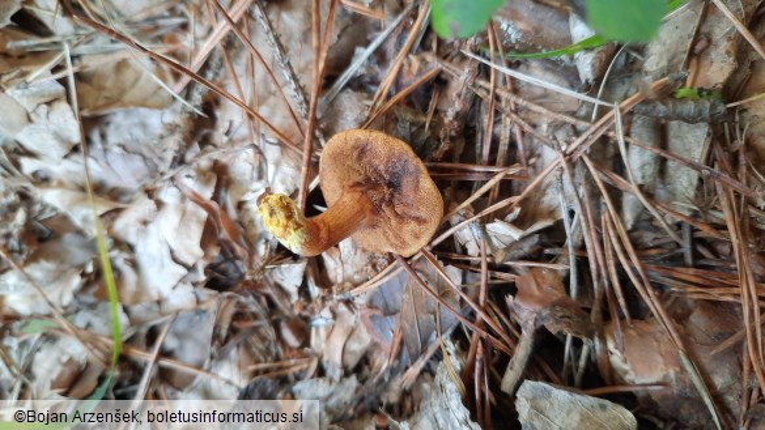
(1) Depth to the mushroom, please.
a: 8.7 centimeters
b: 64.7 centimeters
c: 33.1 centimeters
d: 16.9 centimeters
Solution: d: 16.9 centimeters
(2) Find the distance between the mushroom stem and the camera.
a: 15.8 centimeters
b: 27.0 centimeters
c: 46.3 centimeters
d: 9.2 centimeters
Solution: a: 15.8 centimeters
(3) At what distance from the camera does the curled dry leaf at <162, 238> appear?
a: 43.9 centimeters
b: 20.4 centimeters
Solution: b: 20.4 centimeters
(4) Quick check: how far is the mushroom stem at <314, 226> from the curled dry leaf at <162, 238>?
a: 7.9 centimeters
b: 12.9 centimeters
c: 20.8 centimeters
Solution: a: 7.9 centimeters
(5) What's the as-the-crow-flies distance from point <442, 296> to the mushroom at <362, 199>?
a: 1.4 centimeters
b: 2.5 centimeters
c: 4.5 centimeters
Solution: c: 4.5 centimeters
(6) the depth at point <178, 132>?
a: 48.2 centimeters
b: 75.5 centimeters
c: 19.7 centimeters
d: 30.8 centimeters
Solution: c: 19.7 centimeters
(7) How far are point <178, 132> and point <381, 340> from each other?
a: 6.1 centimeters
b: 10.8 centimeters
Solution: b: 10.8 centimeters
